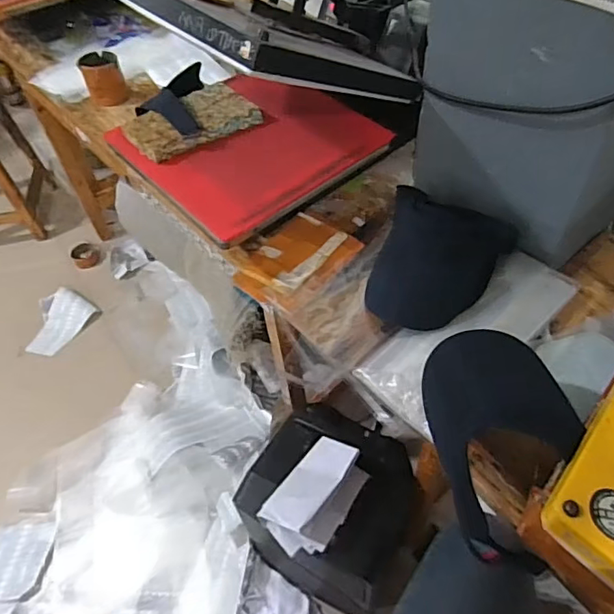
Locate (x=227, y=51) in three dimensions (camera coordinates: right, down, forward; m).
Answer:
(-0.097, -0.318, 0.623)

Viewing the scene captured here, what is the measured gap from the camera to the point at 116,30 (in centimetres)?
142.2

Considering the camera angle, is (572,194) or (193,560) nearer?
(572,194)

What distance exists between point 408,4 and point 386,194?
370mm

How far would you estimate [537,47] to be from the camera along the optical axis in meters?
0.617

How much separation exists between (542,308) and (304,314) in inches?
14.60

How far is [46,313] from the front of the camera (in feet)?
5.797

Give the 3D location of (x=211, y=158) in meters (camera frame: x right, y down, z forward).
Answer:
(-0.169, -0.272, 0.938)

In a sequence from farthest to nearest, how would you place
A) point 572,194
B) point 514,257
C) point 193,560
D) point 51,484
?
point 51,484, point 193,560, point 514,257, point 572,194

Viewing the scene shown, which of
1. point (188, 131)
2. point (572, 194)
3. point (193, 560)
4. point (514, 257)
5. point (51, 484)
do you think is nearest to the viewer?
point (572, 194)

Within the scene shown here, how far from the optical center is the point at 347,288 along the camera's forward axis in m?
0.860

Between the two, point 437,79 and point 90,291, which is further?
point 90,291

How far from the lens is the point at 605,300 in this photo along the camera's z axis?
79.7 centimetres

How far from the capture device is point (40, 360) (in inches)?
67.32

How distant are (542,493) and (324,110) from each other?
0.764 meters

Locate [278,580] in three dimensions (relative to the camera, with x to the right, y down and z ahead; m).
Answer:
(-0.053, 0.597, 1.279)

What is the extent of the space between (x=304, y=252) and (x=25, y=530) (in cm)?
104.8

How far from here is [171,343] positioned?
1.715 meters

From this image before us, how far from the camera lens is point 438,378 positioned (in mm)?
657

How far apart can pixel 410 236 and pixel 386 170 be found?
0.923 ft

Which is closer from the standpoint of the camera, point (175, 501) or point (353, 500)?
point (353, 500)

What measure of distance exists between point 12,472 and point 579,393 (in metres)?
1.529

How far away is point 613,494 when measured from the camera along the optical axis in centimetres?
46.7
